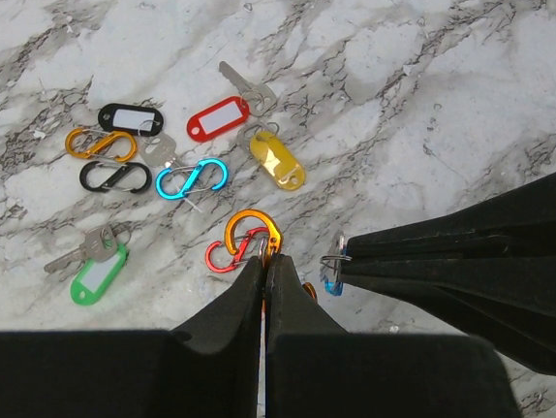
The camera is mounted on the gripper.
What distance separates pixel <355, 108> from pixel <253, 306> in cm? 22.6
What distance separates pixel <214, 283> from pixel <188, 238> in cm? 3.7
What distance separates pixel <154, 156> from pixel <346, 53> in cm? 16.4
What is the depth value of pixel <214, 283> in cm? 26.1
